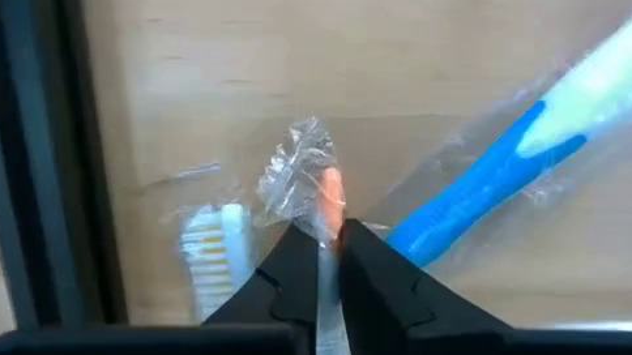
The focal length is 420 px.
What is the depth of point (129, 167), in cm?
11.1
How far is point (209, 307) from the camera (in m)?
0.12
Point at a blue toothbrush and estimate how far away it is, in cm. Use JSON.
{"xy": [615, 81], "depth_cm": 9.0}
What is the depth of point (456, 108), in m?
0.10
